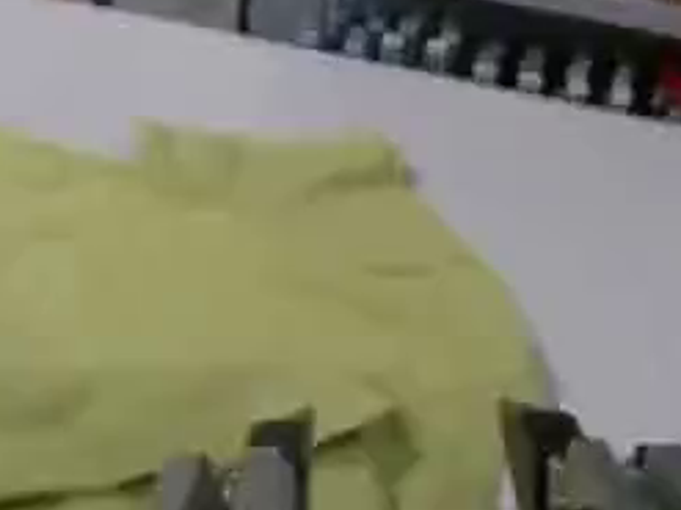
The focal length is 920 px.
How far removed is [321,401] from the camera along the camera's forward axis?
340mm

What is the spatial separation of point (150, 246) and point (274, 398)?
0.408ft

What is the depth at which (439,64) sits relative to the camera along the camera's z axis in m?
1.428

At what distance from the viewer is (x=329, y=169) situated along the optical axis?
0.510 meters

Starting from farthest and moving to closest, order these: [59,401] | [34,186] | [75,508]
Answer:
[34,186] → [59,401] → [75,508]

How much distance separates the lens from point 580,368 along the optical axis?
0.379 m

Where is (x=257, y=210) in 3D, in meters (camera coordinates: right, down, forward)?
(-0.042, -0.023, 0.473)

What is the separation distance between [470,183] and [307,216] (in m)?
0.110

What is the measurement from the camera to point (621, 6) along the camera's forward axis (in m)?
1.283

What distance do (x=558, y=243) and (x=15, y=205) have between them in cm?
27.3

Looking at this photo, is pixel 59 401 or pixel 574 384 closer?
pixel 59 401

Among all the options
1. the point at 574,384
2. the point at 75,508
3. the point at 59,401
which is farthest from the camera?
the point at 574,384

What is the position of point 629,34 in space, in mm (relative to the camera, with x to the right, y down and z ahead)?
(498, -378, 1532)

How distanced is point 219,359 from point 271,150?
0.197 m

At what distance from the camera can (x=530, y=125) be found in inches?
24.40

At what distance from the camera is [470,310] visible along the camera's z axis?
15.97 inches

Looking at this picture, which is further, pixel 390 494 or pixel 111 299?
pixel 111 299

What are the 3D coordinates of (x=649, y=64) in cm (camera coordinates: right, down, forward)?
(52.0, -31.9, 149.8)

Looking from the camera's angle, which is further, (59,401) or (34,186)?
(34,186)

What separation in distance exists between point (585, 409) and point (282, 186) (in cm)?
21.3

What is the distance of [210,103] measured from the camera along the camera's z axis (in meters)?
0.595

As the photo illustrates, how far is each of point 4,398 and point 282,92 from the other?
0.347 m

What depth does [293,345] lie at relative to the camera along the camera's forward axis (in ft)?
1.222
